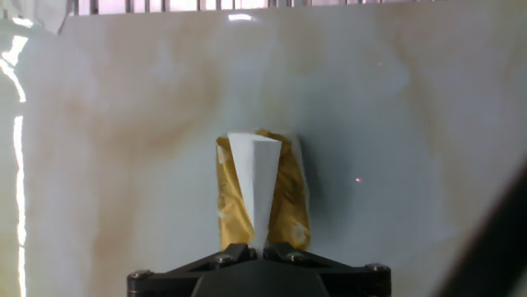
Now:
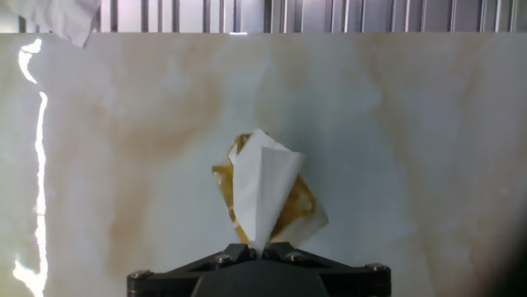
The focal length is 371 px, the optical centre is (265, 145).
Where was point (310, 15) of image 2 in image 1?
out of view
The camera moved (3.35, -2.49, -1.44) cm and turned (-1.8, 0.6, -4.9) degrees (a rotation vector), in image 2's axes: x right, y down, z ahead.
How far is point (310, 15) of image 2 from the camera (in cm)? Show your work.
Match in image 1: out of view, so can't triangulate
Depth by eye ≈ 45.9 cm
